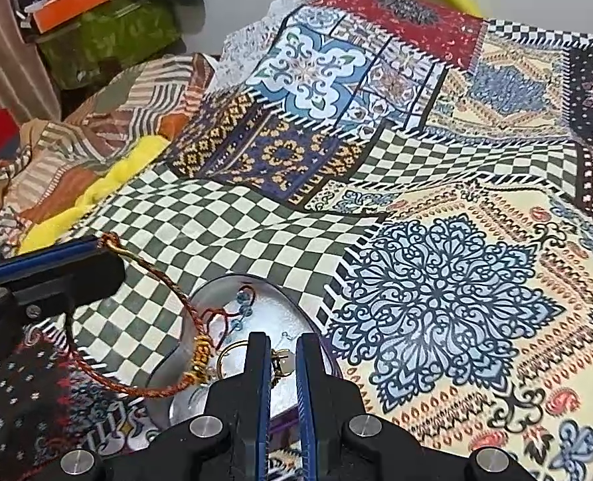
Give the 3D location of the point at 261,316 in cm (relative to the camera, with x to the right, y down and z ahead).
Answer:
(-1.9, 4.2, 22.8)

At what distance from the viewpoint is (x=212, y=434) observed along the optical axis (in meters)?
0.074

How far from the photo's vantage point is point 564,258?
0.683ft

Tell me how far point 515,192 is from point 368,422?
25.0 cm

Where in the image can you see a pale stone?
[282, 363]

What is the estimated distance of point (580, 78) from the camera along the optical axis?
0.448m

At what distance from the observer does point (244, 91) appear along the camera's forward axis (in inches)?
16.72

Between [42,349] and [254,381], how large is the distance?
25.6 centimetres

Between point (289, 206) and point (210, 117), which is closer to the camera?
point (289, 206)

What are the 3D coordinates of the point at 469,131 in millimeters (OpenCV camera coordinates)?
(187, -117, 404)

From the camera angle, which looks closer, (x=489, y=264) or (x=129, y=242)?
(x=489, y=264)

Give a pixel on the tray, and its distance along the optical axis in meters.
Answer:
(282, 318), 0.223 meters

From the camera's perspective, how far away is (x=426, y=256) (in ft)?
0.798

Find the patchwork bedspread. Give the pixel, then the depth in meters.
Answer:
[488, 239], 0.245 meters

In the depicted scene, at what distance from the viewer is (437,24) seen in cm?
54.7

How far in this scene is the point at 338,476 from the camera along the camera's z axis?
69 millimetres

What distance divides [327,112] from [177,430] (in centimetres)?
40.4

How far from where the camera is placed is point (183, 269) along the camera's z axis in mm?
282

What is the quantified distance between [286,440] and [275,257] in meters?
0.122

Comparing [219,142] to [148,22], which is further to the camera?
[148,22]
